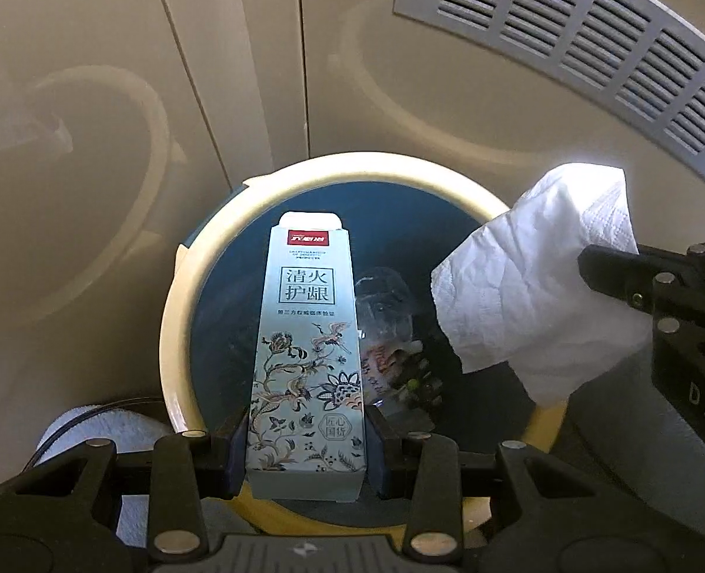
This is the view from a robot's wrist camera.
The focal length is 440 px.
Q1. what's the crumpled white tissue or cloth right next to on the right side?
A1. a black gripper-like arm

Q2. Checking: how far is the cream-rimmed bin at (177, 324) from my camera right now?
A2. The cream-rimmed bin at (177, 324) appears at a camera distance of 11 inches.

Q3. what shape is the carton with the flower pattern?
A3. it's a long, narrow rectangular box.

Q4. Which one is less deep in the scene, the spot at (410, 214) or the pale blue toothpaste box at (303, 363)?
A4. Of the pale blue toothpaste box at (303, 363) and the spot at (410, 214), the one nearer the lens is the pale blue toothpaste box at (303, 363).

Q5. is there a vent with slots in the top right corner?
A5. yes, there is

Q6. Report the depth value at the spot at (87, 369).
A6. Looking through the camera, the spot at (87, 369) is about 10 inches away.

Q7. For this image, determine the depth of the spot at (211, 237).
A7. The spot at (211, 237) is at a depth of 12 inches.

